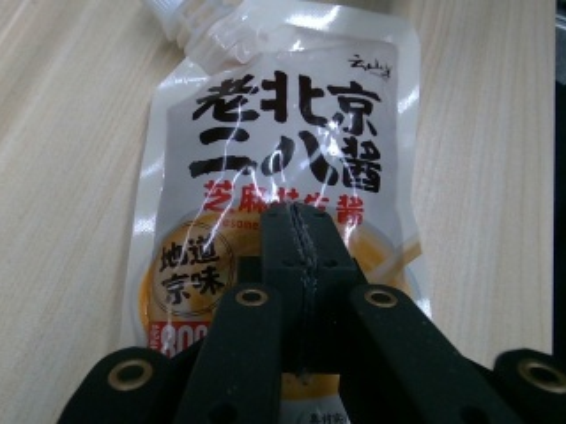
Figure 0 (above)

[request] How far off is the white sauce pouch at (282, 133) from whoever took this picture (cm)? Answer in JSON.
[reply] {"value_cm": 10.9}
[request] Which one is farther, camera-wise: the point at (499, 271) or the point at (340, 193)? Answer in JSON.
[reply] {"value": "point at (499, 271)"}
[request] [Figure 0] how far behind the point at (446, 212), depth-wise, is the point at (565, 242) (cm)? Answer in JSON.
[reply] {"value_cm": 7.9}
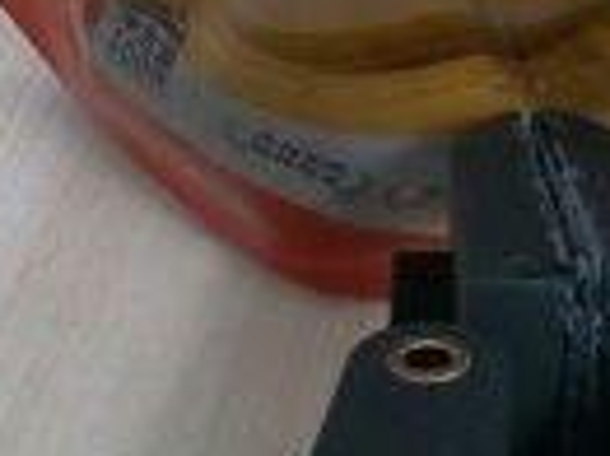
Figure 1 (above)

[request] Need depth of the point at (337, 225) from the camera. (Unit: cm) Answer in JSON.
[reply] {"value_cm": 12.2}
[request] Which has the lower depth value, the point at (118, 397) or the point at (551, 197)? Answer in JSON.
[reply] {"value": "point at (551, 197)"}
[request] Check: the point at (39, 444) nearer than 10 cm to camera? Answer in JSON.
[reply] {"value": false}
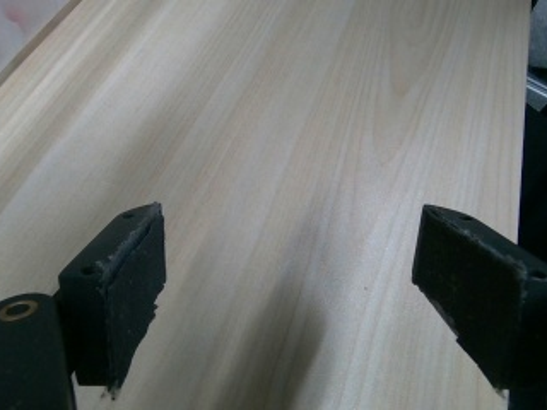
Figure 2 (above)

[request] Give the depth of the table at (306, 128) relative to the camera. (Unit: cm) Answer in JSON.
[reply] {"value_cm": 16.3}
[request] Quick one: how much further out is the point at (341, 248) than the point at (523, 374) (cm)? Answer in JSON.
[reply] {"value_cm": 7.4}
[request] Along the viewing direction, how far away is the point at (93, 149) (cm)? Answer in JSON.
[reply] {"value_cm": 13.5}
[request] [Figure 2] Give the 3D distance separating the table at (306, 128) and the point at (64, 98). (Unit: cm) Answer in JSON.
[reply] {"value_cm": 9.9}
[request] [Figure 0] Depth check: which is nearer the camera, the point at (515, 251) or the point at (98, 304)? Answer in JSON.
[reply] {"value": "point at (98, 304)"}
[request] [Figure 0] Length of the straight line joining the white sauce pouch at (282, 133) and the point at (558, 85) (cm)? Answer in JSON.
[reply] {"value_cm": 25.2}
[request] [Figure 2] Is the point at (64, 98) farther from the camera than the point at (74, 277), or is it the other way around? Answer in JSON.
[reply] {"value": "point at (64, 98)"}
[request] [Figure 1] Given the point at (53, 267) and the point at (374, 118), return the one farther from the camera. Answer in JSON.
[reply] {"value": "point at (53, 267)"}
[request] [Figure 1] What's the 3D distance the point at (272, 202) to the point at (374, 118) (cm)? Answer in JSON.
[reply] {"value_cm": 3.1}
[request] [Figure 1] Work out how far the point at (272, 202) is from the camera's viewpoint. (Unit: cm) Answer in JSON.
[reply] {"value_cm": 13.0}
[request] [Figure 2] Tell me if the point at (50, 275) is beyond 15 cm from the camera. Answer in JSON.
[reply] {"value": false}
